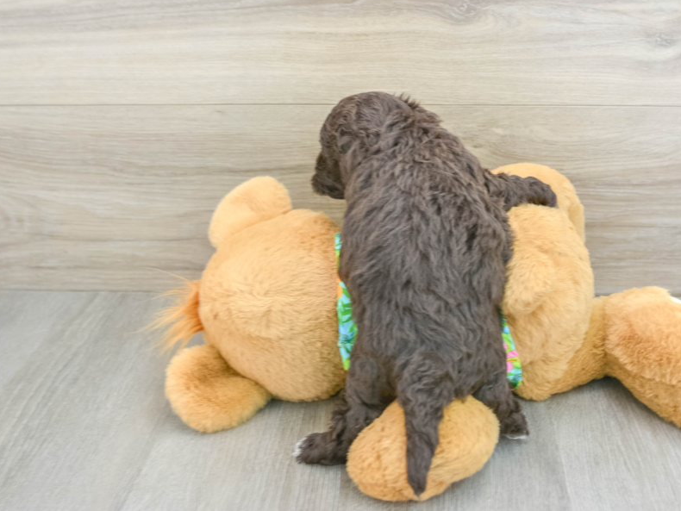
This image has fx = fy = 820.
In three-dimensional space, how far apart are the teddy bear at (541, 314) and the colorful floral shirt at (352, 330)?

16.4 cm

